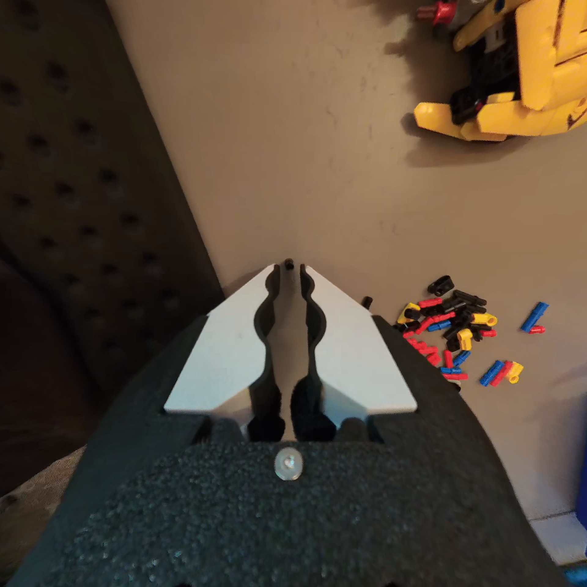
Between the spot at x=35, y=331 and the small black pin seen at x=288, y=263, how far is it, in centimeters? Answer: About 13.9 centimeters, straight-line.
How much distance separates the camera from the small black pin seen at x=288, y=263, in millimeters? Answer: 161 millimeters.
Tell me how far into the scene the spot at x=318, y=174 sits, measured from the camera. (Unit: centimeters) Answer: Estimated at 14.7 centimeters.
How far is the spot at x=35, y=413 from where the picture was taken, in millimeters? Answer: Close to 157 millimeters.
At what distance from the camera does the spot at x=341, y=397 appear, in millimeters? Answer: 66 millimeters, roughly.
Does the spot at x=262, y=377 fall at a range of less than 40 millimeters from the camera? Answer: Nope
